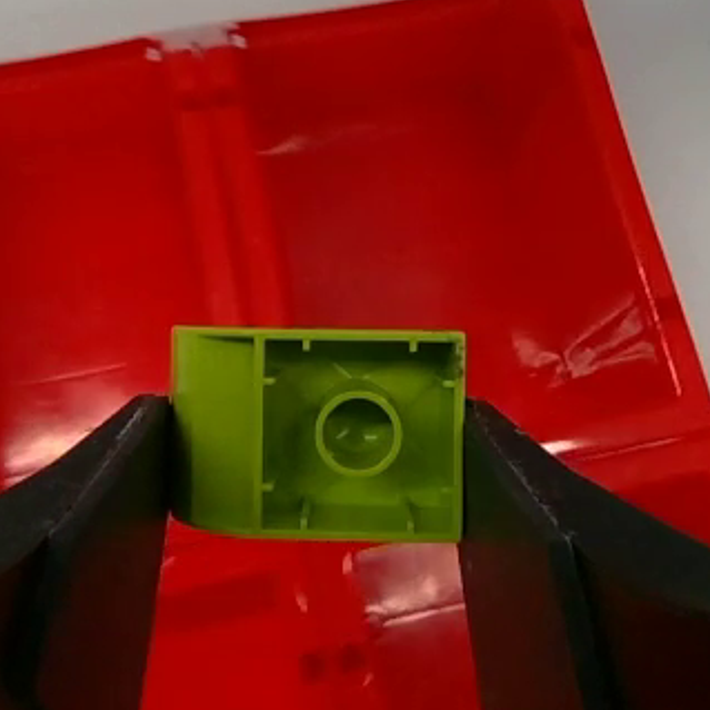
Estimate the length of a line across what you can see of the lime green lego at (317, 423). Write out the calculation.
Physical span ≈ 3.0 cm
Edge pixels: (316, 536), (319, 329)
Span in the image = √((319 − 316)² + (536 − 329)²) = 207 px
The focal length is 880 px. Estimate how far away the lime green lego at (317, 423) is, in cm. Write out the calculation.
Distance = focal length × physical span ÷ span in the image = 880 × 3.0 ÷ 207 = 12.8 cm
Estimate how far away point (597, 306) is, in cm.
27.4
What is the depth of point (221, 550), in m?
0.222
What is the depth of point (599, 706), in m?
0.071
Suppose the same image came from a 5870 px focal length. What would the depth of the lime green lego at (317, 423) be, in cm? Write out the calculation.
Distance = focal length × physical span ÷ span in the image = 5870 × 3.0 ÷ 207 = 85.1 cm
